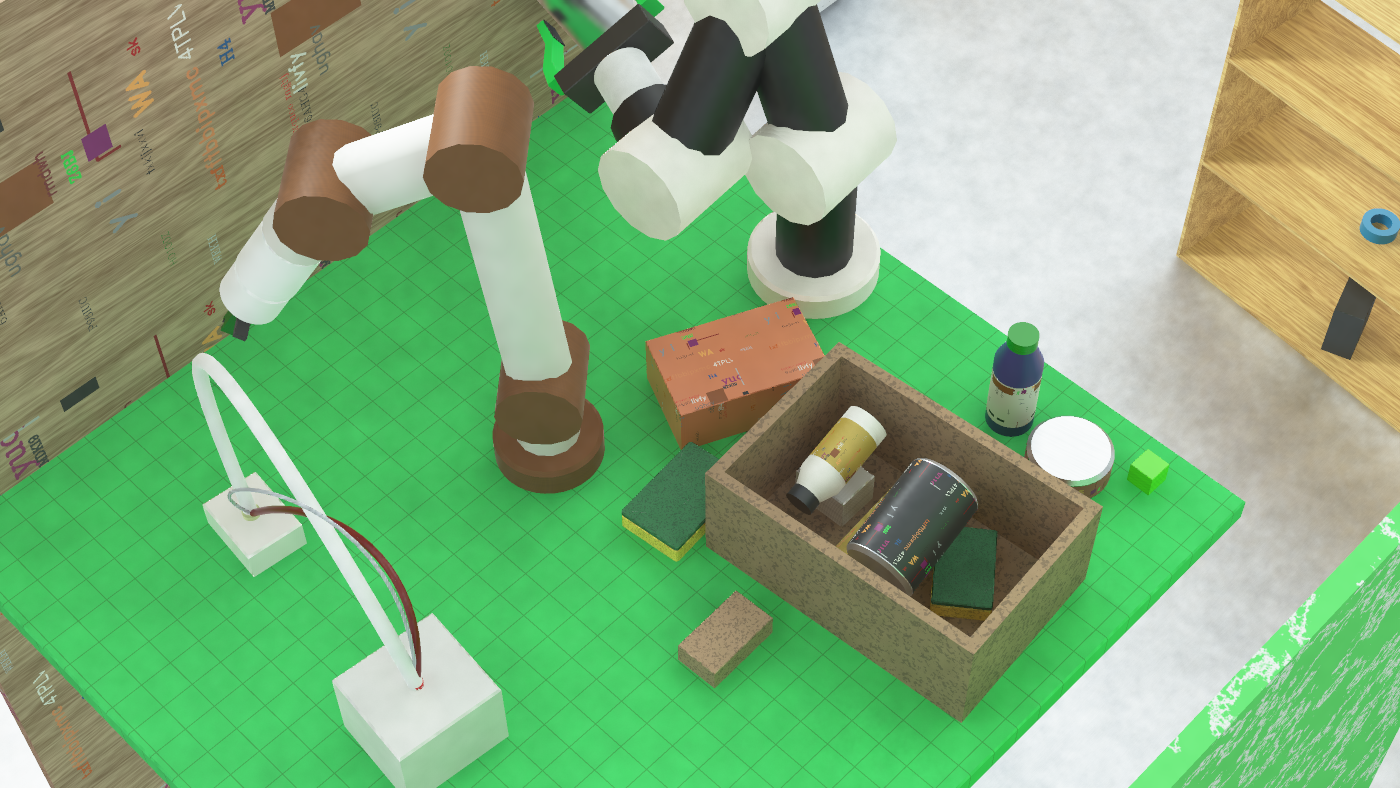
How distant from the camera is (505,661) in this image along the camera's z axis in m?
2.005

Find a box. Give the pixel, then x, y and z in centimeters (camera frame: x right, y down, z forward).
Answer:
[725, 639], at (2.3, 22.4, 198.7)

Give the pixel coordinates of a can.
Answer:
[914,524]

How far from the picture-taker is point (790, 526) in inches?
76.76

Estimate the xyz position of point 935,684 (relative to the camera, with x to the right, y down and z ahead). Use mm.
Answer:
(211, 260, 1949)

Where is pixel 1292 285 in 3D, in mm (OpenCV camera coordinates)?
(955, -175, 3506)

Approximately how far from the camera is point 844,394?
6.918 ft

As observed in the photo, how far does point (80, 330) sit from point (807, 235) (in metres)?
0.715

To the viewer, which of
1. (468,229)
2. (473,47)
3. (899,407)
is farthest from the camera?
(473,47)

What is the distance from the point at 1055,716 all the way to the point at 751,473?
45.45 inches

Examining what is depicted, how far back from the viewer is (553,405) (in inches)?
79.42

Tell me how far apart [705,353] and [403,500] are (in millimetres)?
329

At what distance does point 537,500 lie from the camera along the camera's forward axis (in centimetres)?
211.5

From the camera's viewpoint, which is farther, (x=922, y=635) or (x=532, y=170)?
(x=532, y=170)

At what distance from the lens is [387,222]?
2.336 m

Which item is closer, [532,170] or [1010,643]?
[1010,643]

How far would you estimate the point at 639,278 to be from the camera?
228.7 centimetres

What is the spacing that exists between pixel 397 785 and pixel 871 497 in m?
0.532

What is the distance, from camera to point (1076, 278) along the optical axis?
3526 millimetres
